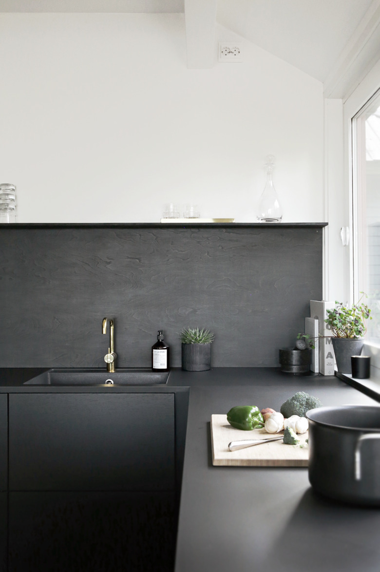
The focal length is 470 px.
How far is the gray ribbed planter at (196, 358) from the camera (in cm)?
237.3
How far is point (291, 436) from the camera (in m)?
1.186
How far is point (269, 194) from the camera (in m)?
2.471
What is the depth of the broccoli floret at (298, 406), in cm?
139.8
